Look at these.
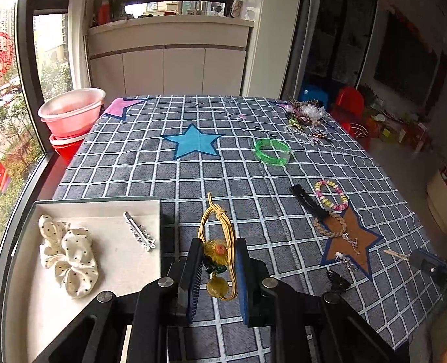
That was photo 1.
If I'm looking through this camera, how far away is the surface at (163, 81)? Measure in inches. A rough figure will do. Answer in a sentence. It's 50 in away.
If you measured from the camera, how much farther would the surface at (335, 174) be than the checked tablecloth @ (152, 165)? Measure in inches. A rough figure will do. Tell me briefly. Approximately 2 in.
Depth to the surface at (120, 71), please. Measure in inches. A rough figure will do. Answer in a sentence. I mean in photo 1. I'd say 44 in.
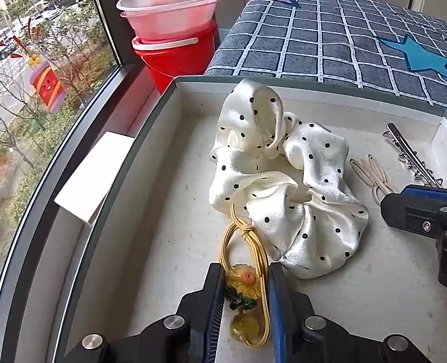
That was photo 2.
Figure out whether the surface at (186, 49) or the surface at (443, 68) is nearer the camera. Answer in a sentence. The surface at (443, 68) is the nearer one.
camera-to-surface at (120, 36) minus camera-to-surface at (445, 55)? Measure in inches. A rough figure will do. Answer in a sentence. The surface at (120, 36) is 28 in farther back.
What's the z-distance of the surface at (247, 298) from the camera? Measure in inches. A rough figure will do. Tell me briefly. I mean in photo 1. Somewhere near 3 in.
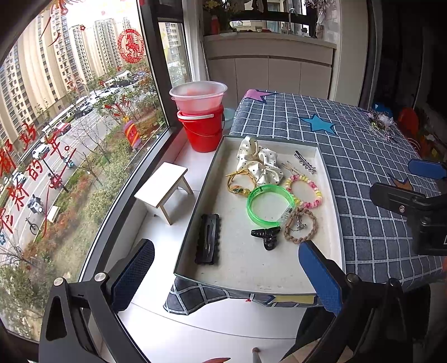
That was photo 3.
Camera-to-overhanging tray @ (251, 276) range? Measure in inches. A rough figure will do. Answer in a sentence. The overhanging tray @ (251, 276) sits about 8 in away.
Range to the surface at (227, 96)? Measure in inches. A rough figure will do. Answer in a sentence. I'd say 58 in.
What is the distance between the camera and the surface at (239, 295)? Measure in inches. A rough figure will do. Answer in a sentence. That's 7 in.
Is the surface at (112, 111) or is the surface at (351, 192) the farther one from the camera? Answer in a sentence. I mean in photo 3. The surface at (112, 111) is further.
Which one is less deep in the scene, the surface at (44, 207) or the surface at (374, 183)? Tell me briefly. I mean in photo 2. Going with the surface at (374, 183).
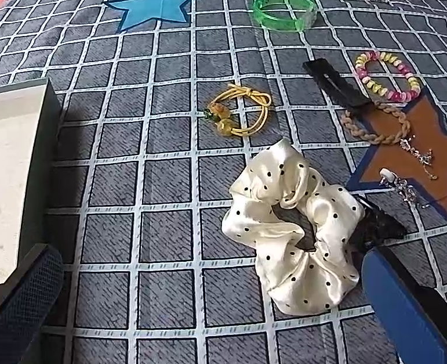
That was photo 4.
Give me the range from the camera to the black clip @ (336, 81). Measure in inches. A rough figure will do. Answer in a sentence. The depth is 12 in.
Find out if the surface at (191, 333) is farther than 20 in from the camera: no
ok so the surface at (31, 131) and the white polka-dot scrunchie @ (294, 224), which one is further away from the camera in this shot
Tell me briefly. The surface at (31, 131), I'd say.
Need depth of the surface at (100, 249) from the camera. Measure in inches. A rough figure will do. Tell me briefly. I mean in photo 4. About 9 in from the camera.
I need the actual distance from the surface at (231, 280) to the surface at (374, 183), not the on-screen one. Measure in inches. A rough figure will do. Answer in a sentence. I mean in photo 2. The distance is about 4 in.
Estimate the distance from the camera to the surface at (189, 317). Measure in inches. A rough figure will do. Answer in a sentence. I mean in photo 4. It's 8 in away.
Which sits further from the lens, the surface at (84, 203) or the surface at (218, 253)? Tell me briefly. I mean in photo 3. Farther: the surface at (84, 203)
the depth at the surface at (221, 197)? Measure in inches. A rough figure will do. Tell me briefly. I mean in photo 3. About 11 in from the camera.
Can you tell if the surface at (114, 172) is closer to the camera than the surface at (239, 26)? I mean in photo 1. yes
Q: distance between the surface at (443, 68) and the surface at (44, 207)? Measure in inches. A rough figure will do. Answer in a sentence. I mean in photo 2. I'd say 37 in.
